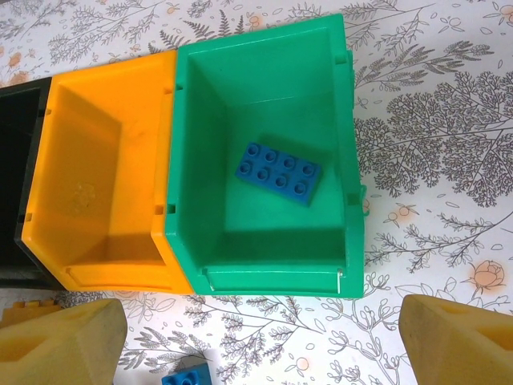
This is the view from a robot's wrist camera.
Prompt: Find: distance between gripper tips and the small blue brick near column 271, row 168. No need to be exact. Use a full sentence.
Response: The small blue brick near column 271, row 168 sits 0.16 meters from the gripper's fingertips.

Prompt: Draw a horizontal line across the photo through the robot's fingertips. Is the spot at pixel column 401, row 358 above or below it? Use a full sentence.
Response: In the photo, the spot at pixel column 401, row 358 is below the robot's fingertips.

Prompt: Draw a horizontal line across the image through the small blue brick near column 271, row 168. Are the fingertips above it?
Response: No.

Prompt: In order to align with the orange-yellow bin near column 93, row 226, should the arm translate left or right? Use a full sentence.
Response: To grasp the orange-yellow bin, the jaws have to slide left.

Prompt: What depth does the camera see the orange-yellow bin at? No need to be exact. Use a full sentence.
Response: From the lens, the orange-yellow bin is about 0.28 meters away.

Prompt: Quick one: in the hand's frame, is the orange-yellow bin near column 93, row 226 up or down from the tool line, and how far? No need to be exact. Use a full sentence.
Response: For the arm to point straight at the orange-yellow bin near column 93, row 226, its up/down shift in the gripper's frame is 0.08 meters down.

